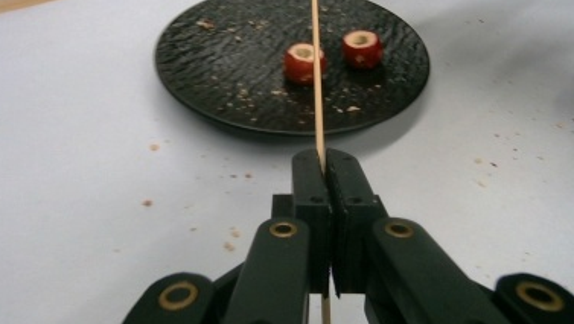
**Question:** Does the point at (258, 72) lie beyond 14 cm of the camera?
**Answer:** Yes.

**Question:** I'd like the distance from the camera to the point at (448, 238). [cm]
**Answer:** The point at (448, 238) sits 17.6 cm from the camera.

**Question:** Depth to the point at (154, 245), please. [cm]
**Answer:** Measured from the camera, the point at (154, 245) is 16.9 cm away.

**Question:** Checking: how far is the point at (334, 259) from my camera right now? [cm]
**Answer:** The point at (334, 259) is at a depth of 8.5 cm.

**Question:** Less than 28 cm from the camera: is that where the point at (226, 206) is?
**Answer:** Yes.

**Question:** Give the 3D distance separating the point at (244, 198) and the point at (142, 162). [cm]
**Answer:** The actual distance between the point at (244, 198) and the point at (142, 162) is close to 7.0 cm.

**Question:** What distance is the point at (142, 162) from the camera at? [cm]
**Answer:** The range from the camera to the point at (142, 162) is 20.4 cm.

